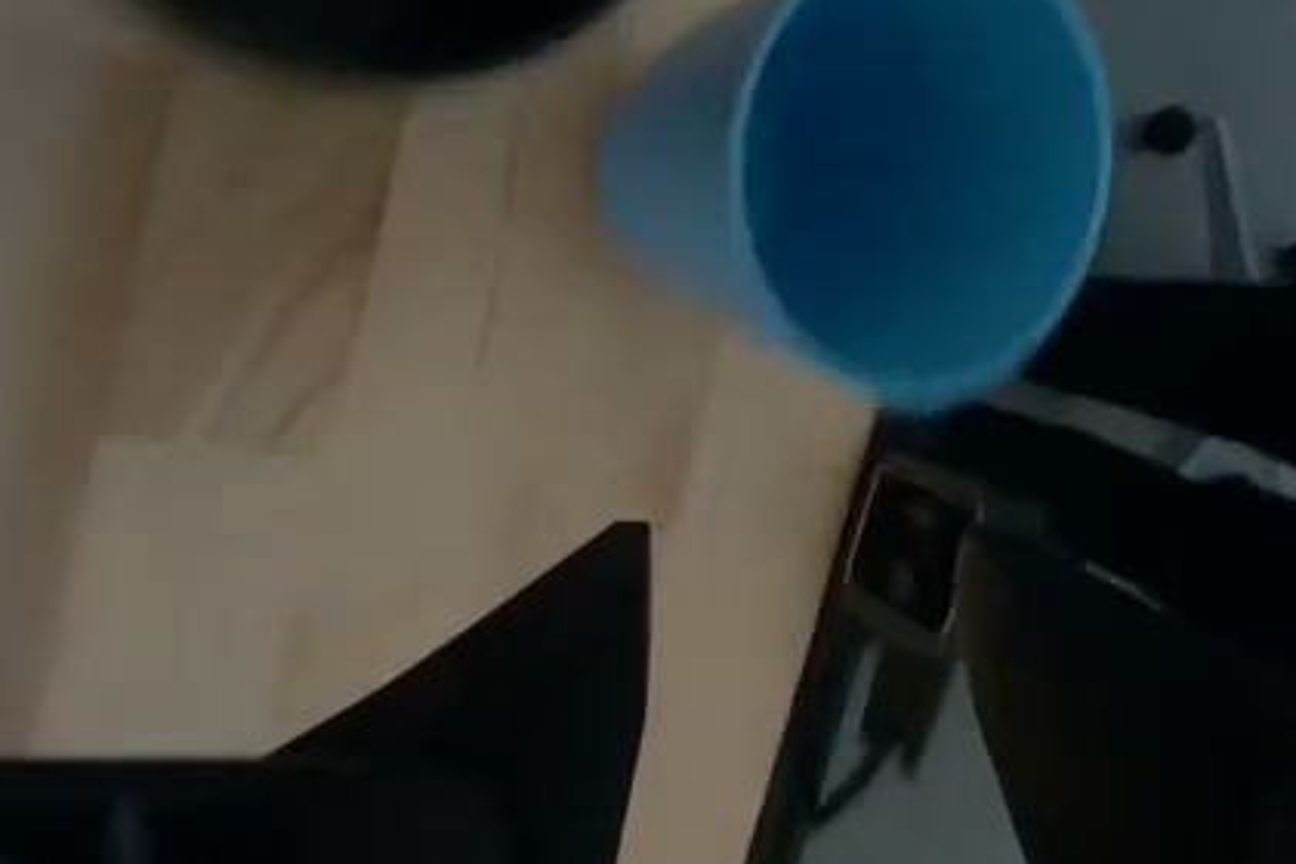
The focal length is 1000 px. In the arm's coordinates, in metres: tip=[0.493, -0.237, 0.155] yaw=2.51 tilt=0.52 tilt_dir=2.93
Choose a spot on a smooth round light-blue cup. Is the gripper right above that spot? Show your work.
Smooth round light-blue cup: at (856, 152)
Going straight down, the gripper lands at: (470, 407)
Error right in the picture ≈ 0.081 m
Error up in the picture ≈ 0.060 m
Picture right, in the arm's axes = (cos(yaw), sin(yaw)) = (cos(2.51), sin(2.51)) = (-0.807, 0.590)
Picture up, in the arm's axes = (-sin(yaw), cos(yaw)) = (-0.590, -0.807)
Move = error right × picture right + error up × picture up = 0.081 × (-0.807, 0.590) + 0.060 × (-0.590, -0.807) = (-0.101, -0.001) m
Goal = tip + move = (0.493, -0.237) + (-0.101, -0.001) = (0.392, -0.238) m
Length of the move = √((-0.101)² + (-0.001)²) = 0.101 m
Lined up (within 0.02 m)? 0.101 ≥ 0.02, so no
